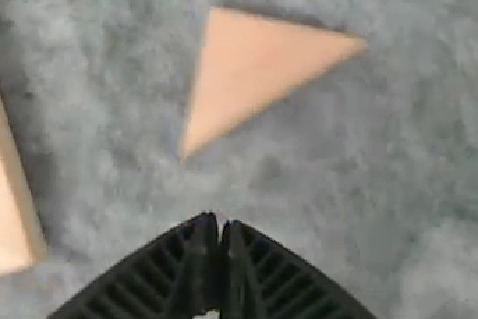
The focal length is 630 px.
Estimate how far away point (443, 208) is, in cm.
15.3
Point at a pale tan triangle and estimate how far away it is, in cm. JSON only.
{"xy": [254, 68], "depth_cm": 14.1}
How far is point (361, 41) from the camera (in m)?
0.146
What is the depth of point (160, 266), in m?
0.114
